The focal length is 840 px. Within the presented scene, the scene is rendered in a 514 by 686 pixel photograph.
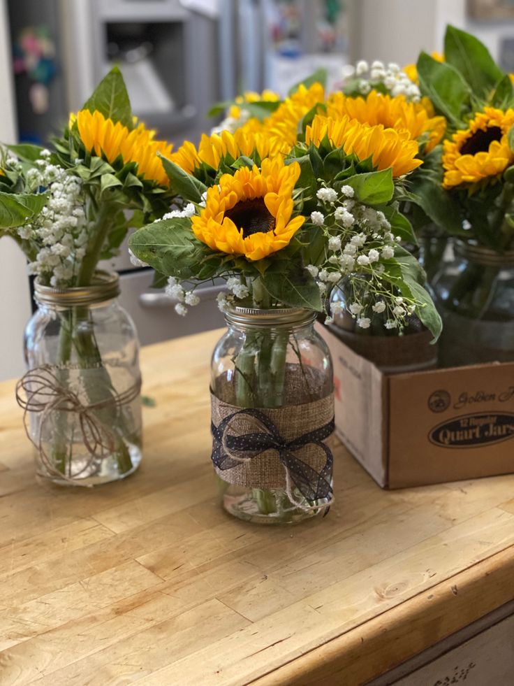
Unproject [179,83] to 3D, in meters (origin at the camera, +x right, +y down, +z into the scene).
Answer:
(-0.29, -0.97, 3.14)

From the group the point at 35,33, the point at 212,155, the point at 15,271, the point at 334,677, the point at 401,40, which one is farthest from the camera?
the point at 401,40

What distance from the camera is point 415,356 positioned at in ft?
3.18

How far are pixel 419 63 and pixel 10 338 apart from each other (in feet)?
2.97

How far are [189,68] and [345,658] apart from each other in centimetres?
276

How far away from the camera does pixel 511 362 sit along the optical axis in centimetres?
92

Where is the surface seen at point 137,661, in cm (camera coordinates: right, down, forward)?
(-9, 25, 65)

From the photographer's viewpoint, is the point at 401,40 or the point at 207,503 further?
the point at 401,40

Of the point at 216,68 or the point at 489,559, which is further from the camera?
the point at 216,68

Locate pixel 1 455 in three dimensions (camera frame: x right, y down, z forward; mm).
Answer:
(-305, 134, 1001)

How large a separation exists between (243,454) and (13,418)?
407 mm

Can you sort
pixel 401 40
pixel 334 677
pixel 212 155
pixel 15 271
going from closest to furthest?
1. pixel 334 677
2. pixel 212 155
3. pixel 15 271
4. pixel 401 40

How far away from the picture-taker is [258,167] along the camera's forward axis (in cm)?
73

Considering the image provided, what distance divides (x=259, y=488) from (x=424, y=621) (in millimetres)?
201

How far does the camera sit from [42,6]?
272cm

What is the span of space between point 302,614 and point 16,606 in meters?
0.25

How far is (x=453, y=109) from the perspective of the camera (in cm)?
100

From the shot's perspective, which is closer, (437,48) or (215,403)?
(215,403)

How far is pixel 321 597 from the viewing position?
73cm

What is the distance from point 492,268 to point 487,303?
0.04 meters

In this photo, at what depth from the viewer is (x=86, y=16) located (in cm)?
274

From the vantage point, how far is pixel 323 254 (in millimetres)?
757

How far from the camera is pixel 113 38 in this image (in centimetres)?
308
